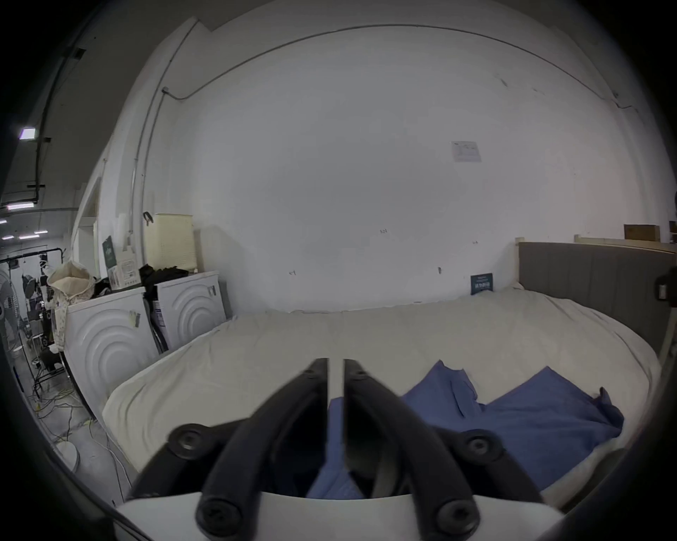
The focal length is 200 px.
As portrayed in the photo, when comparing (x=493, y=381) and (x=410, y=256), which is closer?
(x=493, y=381)

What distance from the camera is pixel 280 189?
1.302m

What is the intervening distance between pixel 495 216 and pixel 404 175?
0.689 metres

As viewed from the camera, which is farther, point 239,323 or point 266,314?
point 266,314

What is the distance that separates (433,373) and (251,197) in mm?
1523

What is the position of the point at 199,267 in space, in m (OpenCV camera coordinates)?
(-1.267, -0.034, 1.549)

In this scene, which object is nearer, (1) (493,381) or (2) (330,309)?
(1) (493,381)

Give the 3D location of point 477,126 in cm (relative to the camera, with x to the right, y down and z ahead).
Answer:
(101.1, -105.4, 97.2)

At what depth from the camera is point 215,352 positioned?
0.715 meters

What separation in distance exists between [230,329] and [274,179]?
1045mm

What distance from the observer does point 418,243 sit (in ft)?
3.893

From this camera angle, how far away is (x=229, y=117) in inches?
51.21

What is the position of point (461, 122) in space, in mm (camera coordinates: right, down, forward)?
(874, -1069, 996)

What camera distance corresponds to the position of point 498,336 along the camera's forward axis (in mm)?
549

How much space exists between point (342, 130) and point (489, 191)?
1.087 meters

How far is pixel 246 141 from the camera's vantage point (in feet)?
4.268

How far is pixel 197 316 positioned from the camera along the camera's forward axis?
110.5 centimetres

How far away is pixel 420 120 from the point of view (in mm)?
1055

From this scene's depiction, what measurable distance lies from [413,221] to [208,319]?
1534mm

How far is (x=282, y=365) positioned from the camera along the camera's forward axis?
62.3cm

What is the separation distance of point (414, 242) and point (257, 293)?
1.169 meters
